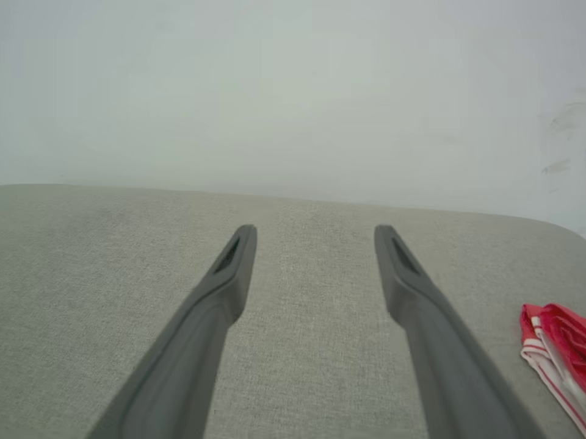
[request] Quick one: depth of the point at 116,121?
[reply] 67.0 cm
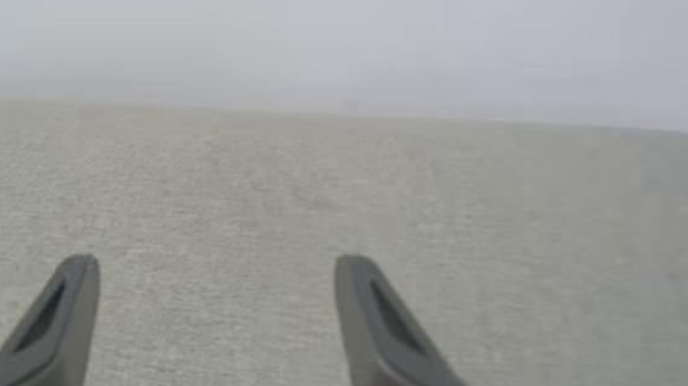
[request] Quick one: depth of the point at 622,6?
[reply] 56.2 cm
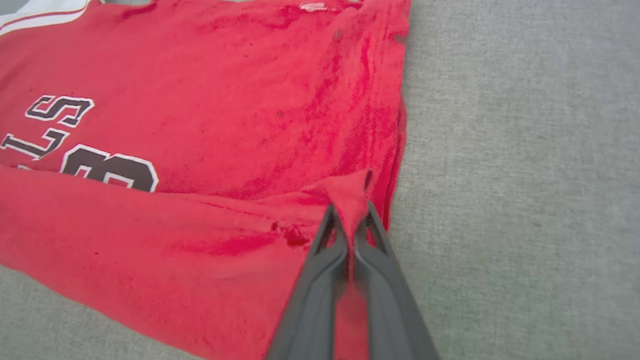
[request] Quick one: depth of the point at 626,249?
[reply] 12.5 cm
